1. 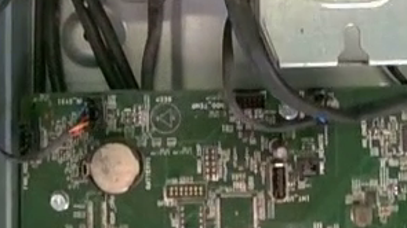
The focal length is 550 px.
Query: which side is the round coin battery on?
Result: left
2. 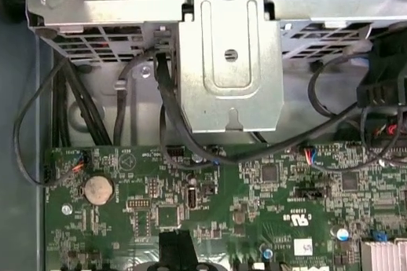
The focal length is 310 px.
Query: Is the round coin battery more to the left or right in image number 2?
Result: left
